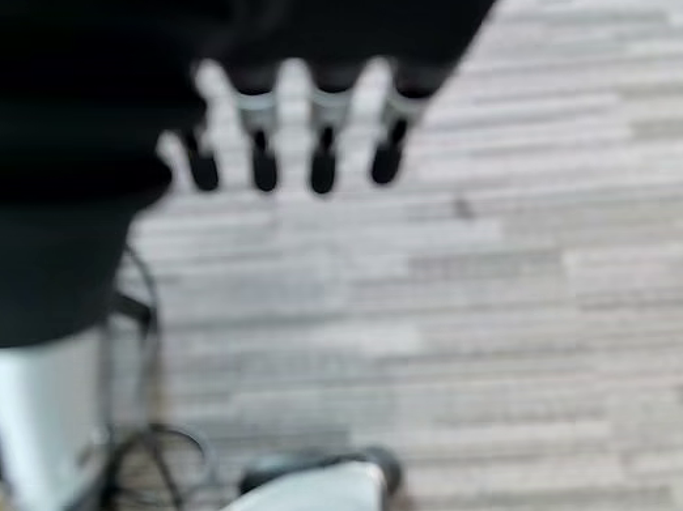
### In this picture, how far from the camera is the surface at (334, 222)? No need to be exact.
0.62 m

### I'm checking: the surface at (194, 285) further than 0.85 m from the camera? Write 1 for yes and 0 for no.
0

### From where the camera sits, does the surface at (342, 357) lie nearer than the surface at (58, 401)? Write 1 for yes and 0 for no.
0

